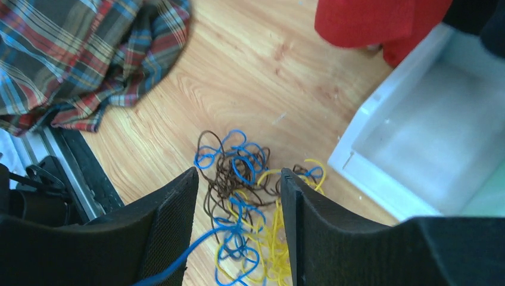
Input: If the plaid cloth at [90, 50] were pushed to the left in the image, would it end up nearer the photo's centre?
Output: No.
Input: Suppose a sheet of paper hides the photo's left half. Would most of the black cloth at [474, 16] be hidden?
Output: No.
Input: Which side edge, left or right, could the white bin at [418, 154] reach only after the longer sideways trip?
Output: Left.
